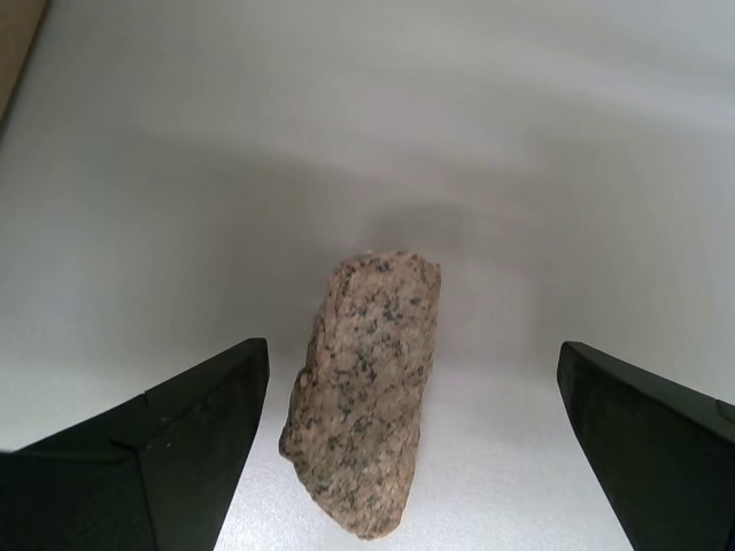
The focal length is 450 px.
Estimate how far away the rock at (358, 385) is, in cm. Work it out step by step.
Real size ≈ 5.9 cm
Endpoints: (335, 520), (381, 254)
Size in pixels = √((381 - 335)² + (520 - 254)²) = 270 px
Distance from the camera = focal length × real size / size in pixels = 450 × 5.9 / 270 = 9.8 cm
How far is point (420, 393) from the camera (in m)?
0.105
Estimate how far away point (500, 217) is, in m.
0.134
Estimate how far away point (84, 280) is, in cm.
12.9
